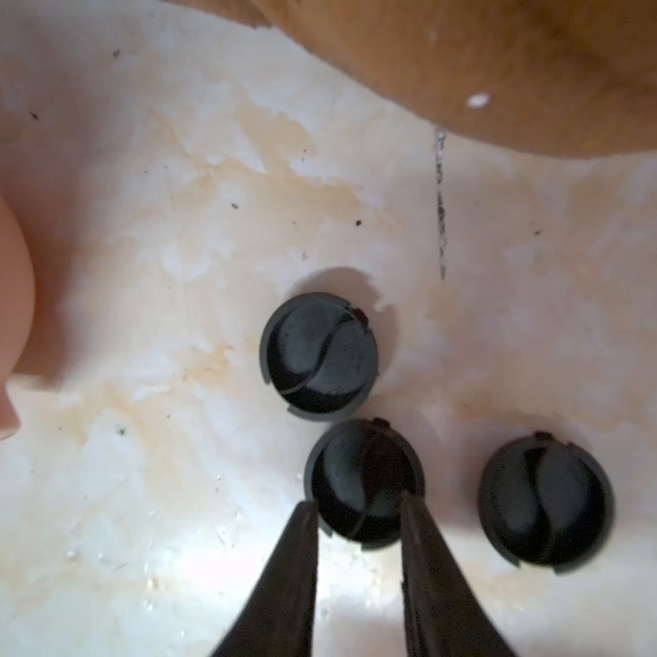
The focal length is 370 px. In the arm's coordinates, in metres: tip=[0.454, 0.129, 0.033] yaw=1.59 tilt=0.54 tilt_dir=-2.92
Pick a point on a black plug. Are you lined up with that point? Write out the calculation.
Black plug: at (363, 483)
Going straight down, the gripper lands at: (364, 501)
Error right in the picture ~ -0.001 m
Error up in the picture ~ 0.005 m
Picture right, in the arm's axes = (cos(yaw), sin(yaw)) = (cos(1.59), sin(1.59)) = (-0.019, 1.000)
Picture up, in the arm's axes = (-sin(yaw), cos(yaw)) = (-1.000, -0.019)
Move = error right * picture right + error up * picture up = -0.001 * (-0.019, 1.000) + 0.005 * (-1.000, -0.019) = (-0.005, -0.001) m
New position = tip + move = (0.454, 0.129) + (-0.005, -0.001) = (0.449, 0.128) m
Distance to move = sqrt((-0.005)**2 + (-0.001)**2) = 0.005 m
Lined up (within 0.02 m)? 0.005 < 0.02, so yes
